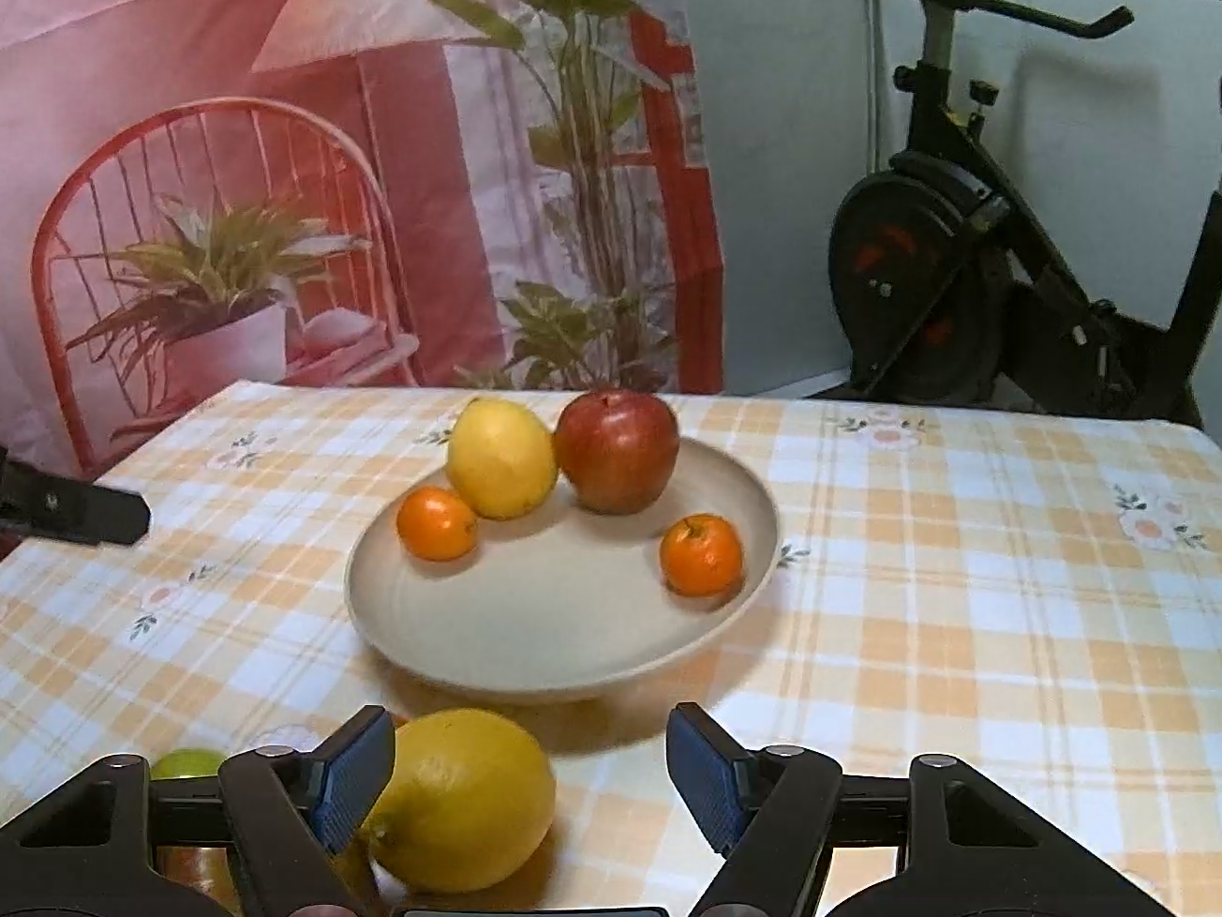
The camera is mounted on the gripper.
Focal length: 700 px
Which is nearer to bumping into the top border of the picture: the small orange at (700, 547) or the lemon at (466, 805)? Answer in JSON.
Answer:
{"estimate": "the small orange"}
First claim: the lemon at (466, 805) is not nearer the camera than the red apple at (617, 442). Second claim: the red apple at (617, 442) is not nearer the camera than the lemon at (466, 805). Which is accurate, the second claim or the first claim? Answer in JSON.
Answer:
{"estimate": "the second claim"}
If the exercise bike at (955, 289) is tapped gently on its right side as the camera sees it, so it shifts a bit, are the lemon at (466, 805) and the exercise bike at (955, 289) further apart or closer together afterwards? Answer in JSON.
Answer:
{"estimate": "closer together"}
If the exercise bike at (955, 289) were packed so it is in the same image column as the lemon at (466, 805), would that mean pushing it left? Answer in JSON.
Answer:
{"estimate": "yes"}
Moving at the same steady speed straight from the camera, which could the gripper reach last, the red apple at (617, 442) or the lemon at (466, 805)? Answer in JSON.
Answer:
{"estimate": "the red apple"}
